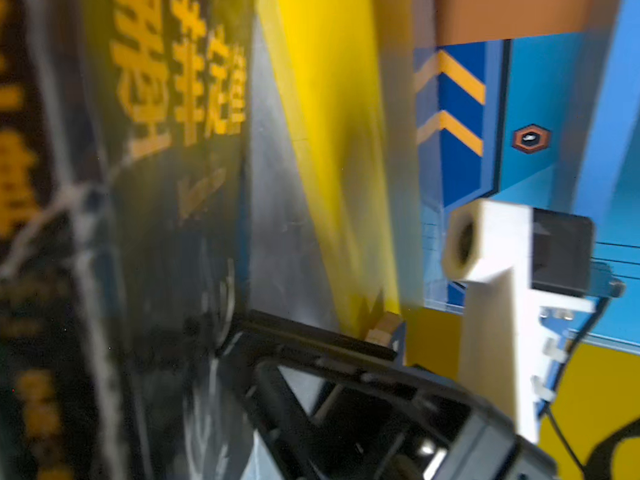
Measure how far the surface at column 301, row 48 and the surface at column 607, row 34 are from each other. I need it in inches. 4.8in
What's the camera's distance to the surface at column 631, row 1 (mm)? 135mm
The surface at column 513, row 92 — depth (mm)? 545mm
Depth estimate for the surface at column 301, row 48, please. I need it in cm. 20.6cm
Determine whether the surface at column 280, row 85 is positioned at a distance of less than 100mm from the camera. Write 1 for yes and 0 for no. 0
